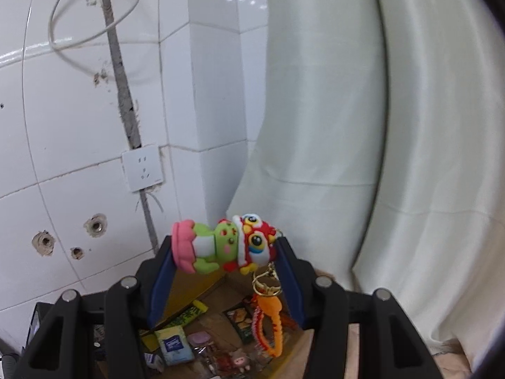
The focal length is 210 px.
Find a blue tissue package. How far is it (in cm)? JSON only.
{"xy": [175, 349], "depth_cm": 28.8}
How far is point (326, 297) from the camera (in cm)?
6.6
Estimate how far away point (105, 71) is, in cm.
33.5
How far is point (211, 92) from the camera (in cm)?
37.2
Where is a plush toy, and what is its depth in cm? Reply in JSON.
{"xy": [241, 243], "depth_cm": 10.4}
